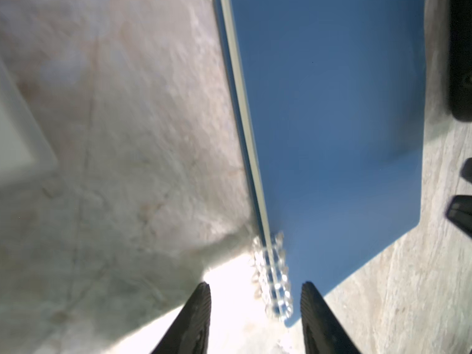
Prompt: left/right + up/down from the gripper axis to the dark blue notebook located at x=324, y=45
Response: The gripper should go 0.038 metres to the right and 0.094 metres up.

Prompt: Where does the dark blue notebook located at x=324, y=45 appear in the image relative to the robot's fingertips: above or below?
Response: In the image, the dark blue notebook located at x=324, y=45 is above the robot's fingertips.

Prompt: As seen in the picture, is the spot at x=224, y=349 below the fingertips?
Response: Yes.

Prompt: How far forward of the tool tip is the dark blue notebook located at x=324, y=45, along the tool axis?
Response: About 0.068 metres, forward only.

